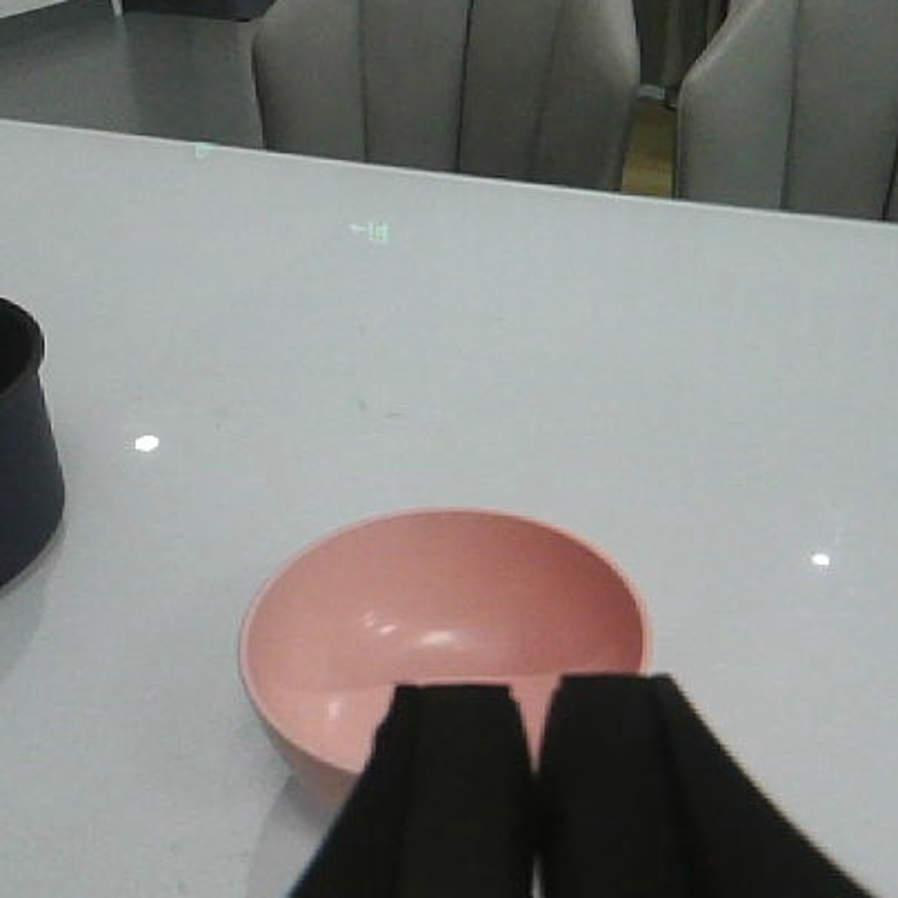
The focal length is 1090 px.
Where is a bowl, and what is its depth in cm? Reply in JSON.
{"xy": [443, 594], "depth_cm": 41.1}
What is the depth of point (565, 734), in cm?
10.4
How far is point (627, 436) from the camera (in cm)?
57.1
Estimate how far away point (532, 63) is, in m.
1.302
